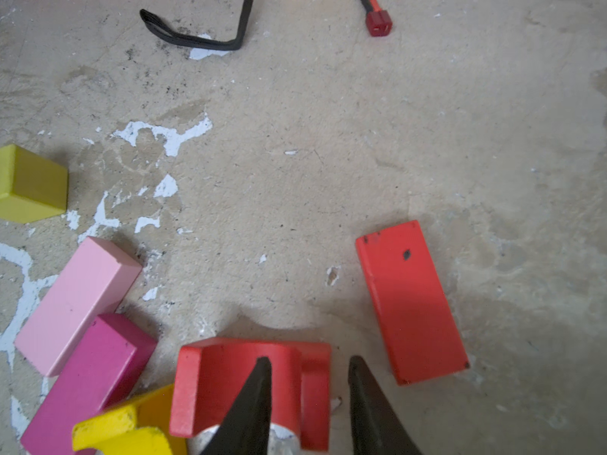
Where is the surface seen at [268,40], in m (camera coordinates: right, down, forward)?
(-0.023, -0.117, 0.171)

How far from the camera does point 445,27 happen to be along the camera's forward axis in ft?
0.51

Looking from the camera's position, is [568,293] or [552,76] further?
[552,76]

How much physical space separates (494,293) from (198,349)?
0.13 m

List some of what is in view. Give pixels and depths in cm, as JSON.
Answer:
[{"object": "red arch", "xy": [220, 378], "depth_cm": 10.6}]

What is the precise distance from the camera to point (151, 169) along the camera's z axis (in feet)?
0.53

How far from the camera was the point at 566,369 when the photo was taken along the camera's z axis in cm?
10.7

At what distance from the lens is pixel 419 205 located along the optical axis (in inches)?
5.19

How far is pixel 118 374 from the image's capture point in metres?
0.12

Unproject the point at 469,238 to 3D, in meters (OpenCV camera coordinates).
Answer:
(0.082, 0.005, 0.125)

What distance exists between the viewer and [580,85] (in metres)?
0.13

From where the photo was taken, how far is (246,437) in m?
0.06

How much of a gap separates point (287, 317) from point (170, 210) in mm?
90

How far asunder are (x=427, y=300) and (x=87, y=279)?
6.53 inches

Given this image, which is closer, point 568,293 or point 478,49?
point 568,293

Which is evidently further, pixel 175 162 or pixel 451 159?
pixel 175 162

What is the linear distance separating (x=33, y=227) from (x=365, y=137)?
21.2 centimetres

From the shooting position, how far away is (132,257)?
0.15 meters
